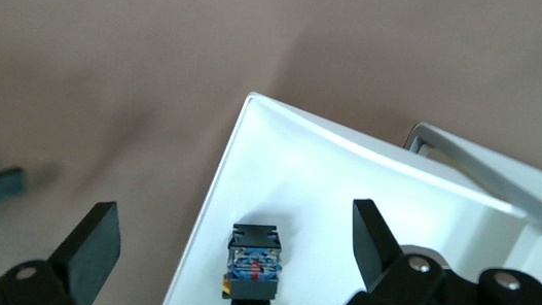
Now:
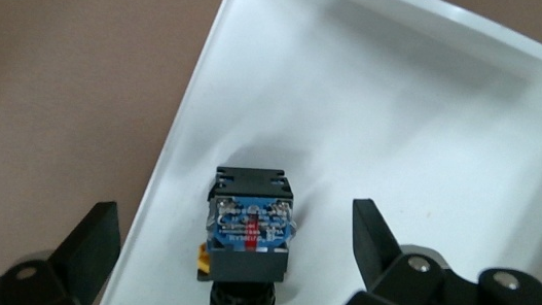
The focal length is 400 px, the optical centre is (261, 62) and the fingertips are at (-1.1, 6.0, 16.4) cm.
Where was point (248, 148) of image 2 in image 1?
[253, 212]
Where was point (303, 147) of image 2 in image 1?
[289, 211]
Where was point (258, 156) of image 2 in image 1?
[260, 216]
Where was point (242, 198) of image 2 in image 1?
[248, 248]
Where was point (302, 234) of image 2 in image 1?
[288, 268]
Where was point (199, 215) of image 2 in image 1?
[222, 255]
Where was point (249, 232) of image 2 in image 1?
[253, 269]
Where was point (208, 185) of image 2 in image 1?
[228, 236]
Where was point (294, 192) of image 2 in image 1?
[282, 242]
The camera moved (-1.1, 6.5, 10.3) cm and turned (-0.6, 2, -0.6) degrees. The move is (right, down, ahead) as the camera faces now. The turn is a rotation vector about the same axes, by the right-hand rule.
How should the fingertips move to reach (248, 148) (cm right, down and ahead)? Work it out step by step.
Same point in image 1: (253, 212)
Lens distortion: small
Without the rotation = (253, 212) rotated by (0.6, -2, 0.6) degrees = (238, 207)
Shift in y = 207 - 148 = 59 px
Pixels from centre = 207 - 62 = 145 px
Depth = (focal length * move down - pixels from centre * move ahead) / shift = (400 * 6.5 - 145 * 10.3) / 59 = (2600 - 1493.5) / 59 = 1106.5 / 59 = 18.8 cm
Right of the camera = (x - centre x) * depth / focal length = (248 - 261) * 18.8 / 400 = -0.6 cm
Down from the camera = (y - centre y) * depth / focal length = (148 - 62) * 18.8 / 400 = 4.0 cm
From the fingertips = (right, down, depth) - fingertips = (-0.6, 4.0, 18.8) - (-1.1, 6.0, 16.4) = (0.5, -2.0, 2.4) cm
Between the fingers? no
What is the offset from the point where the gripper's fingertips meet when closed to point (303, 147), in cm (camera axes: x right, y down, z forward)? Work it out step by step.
Same point in image 1: (289, 211)
Lens distortion: small
Without the rotation = (289, 211) rotated by (0.6, -2, 0.6) degrees = (273, 206)
Shift in y = 206 - 147 = 59 px
Pixels from centre = 206 - 62 = 144 px
Depth = (focal length * move down - pixels from centre * move ahead) / shift = (400 * 6.5 - 144 * 10.3) / 59 = (2600 - 1483.2) / 59 = 1116.8 / 59 = 18.9 cm
Right of the camera = (x - centre x) * depth / focal length = (303 - 261) * 18.9 / 400 = 2.0 cm
Down from the camera = (y - centre y) * depth / focal length = (147 - 62) * 18.9 / 400 = 4.0 cm
From the fingertips = (right, down, depth) - fingertips = (2.0, 4.0, 18.9) - (-1.1, 6.0, 16.4) = (3.1, -2.0, 2.5) cm
Between the fingers? no
